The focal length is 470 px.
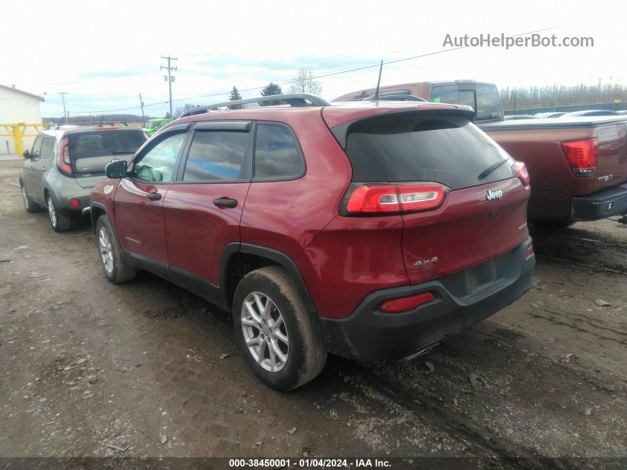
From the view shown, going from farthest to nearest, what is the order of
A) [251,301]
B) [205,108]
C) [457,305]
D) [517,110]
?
[517,110] → [205,108] → [251,301] → [457,305]

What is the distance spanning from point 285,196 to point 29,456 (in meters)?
2.02

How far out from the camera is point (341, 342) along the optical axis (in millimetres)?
2621

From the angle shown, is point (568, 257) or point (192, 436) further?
point (568, 257)

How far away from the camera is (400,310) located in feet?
7.95

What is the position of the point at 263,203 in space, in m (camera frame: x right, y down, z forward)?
(-0.31, -0.20, 2.89)

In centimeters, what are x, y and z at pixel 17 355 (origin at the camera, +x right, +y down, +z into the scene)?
(-236, 96, 374)

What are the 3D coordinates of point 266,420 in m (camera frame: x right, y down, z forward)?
(-0.28, 1.11, 2.82)

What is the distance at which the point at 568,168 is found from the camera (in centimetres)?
459

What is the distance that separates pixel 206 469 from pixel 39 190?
7.95 m

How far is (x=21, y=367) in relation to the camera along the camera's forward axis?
11.6 ft

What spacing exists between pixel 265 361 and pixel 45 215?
8920mm

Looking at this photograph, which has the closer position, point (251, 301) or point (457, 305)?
point (457, 305)

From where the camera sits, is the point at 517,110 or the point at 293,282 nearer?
the point at 293,282

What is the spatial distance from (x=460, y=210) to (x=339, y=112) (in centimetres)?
89

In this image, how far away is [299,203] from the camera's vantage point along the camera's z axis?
2.67 metres

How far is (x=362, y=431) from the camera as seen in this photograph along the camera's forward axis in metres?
2.68

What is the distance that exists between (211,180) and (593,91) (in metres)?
53.3

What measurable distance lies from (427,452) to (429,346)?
55 cm

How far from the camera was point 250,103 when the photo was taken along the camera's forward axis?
144 inches

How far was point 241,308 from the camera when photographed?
10.5ft

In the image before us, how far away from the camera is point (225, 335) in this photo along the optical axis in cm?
396

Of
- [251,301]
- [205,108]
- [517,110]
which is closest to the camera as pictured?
[251,301]
